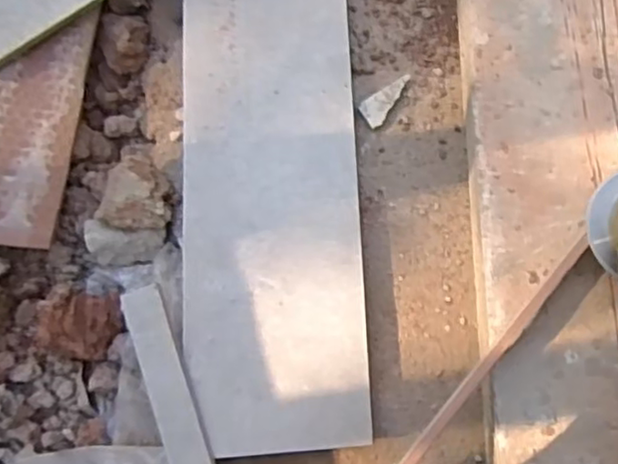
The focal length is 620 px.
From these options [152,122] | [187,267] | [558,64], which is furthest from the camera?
[152,122]

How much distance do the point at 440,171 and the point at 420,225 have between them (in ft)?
0.179

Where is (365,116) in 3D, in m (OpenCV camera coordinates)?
(0.056, -0.111, 0.584)

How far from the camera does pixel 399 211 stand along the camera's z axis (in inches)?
22.55

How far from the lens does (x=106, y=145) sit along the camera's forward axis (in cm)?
63.9

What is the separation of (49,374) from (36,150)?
0.639 feet

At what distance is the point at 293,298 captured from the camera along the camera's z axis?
1.829ft

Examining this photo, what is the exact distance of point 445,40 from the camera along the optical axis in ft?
1.922

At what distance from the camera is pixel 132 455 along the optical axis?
551mm

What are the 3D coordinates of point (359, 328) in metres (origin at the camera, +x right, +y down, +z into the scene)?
(0.048, 0.082, 0.544)

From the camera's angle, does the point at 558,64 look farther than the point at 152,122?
No

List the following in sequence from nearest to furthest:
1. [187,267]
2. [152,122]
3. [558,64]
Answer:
1. [558,64]
2. [187,267]
3. [152,122]

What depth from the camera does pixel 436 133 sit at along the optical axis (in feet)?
1.897

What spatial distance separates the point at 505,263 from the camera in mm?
451

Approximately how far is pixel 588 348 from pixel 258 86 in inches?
14.45

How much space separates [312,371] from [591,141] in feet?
0.976

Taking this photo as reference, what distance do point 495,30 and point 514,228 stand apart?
16.3cm

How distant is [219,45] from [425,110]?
204 mm

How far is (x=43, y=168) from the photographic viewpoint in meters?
0.594

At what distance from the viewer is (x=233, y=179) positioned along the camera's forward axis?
1.893 ft

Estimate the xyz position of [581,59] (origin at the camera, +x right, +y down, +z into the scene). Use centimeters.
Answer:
(21.7, -13.8, 45.8)
